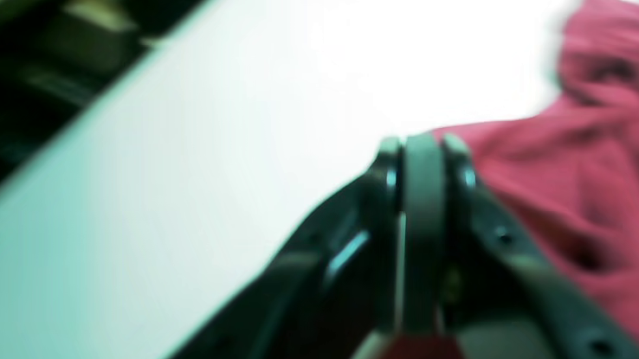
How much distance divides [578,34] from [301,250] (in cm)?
32.7

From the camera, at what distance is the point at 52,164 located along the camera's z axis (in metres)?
0.320

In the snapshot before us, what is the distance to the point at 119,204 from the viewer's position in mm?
296

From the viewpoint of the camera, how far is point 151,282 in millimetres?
264

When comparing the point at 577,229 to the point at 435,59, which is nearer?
the point at 577,229

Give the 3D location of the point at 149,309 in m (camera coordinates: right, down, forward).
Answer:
(-0.084, 0.066, 0.255)

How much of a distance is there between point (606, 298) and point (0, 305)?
308mm

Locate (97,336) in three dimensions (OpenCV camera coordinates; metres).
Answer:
(-0.107, 0.077, 0.253)

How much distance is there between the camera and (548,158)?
0.266 metres

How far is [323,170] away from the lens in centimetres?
28.7

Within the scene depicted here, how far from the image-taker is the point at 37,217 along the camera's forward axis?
0.300 meters

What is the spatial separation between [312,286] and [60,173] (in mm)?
284

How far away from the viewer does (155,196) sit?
295mm

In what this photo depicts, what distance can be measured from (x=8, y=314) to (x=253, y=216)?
0.420 feet

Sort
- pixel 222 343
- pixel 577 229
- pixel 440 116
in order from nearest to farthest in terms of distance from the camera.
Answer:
1. pixel 222 343
2. pixel 577 229
3. pixel 440 116

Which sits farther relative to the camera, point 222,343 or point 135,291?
point 135,291

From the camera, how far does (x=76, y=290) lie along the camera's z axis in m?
0.269

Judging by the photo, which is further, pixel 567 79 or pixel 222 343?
pixel 567 79

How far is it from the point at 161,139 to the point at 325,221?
248mm

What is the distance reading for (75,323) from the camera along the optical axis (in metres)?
0.258

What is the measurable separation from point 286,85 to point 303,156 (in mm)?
63

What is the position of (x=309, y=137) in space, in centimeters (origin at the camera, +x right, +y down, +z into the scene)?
(-0.5, -2.6, 30.3)

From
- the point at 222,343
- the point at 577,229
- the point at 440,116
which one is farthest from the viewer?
the point at 440,116
